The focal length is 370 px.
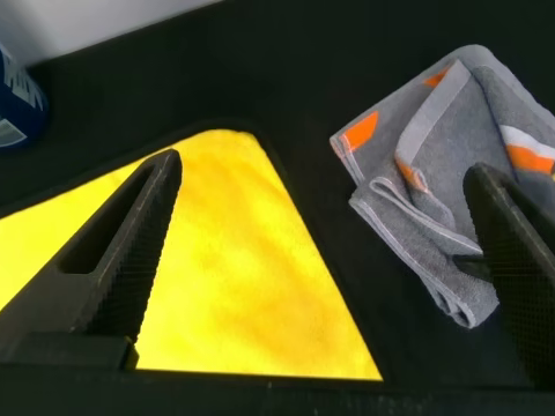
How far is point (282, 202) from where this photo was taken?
30.4 centimetres

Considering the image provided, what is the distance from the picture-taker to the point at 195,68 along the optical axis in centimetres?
33.0

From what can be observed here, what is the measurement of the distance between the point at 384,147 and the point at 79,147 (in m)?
0.255

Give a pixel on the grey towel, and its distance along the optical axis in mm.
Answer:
(441, 231), 307 mm

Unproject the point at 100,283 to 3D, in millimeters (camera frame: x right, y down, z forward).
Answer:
(-36, 15, 76)

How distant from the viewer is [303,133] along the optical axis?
0.329 metres

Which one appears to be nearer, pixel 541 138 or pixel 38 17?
pixel 38 17

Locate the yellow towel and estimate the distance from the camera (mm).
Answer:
(174, 288), 277 mm

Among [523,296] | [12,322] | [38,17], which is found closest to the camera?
[12,322]

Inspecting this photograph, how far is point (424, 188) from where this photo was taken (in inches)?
12.74

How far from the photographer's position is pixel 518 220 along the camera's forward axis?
3.68 inches

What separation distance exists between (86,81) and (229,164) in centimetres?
14.1

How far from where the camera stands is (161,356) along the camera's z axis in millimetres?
265

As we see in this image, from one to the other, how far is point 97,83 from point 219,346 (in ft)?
0.774

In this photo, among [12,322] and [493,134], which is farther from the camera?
[493,134]

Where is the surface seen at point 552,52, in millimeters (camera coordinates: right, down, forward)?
(301, -171, 400)

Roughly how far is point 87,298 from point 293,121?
0.280 metres

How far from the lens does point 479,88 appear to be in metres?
0.334

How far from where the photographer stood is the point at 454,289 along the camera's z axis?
30.8 centimetres
